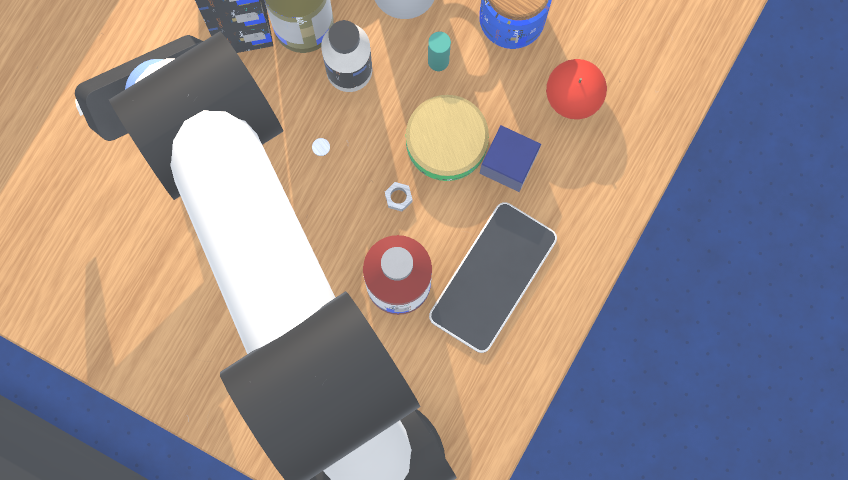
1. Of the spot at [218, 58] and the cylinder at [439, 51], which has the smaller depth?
spot at [218, 58]
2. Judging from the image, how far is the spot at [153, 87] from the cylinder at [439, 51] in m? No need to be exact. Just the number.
0.4
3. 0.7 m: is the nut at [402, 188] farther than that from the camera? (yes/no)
yes
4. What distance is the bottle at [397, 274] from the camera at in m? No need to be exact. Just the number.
1.3
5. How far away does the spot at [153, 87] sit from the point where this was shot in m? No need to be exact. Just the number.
1.2
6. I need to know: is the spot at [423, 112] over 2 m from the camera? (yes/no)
no
